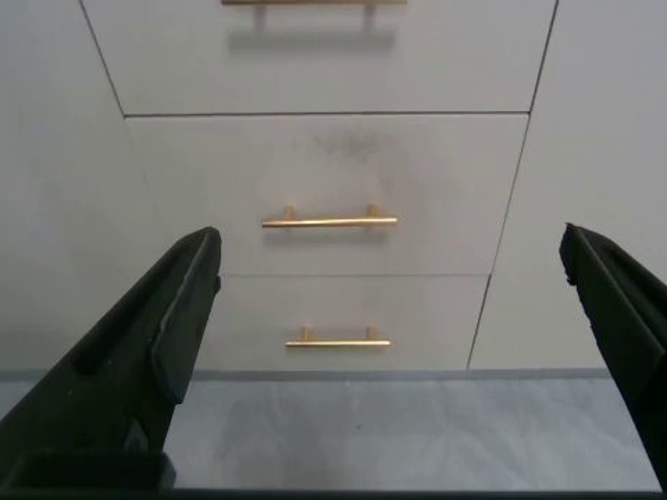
For the point at (188, 134) and the point at (607, 59), which is farther from the camera? Reply in plain English. Of the point at (188, 134) and the point at (607, 59), the one with the larger depth is the point at (188, 134).
Quick one: depth of the point at (409, 372)? Reply in plain English. The point at (409, 372) sits 81.9 centimetres from the camera.
Tell which is farther away: the point at (213, 120) or the point at (488, 39). Reply in plain English. Of the point at (213, 120) and the point at (488, 39), the more remote from the camera is the point at (213, 120).
depth of the point at (466, 475)
Reply in plain English. The camera is separated from the point at (466, 475) by 70.4 centimetres.
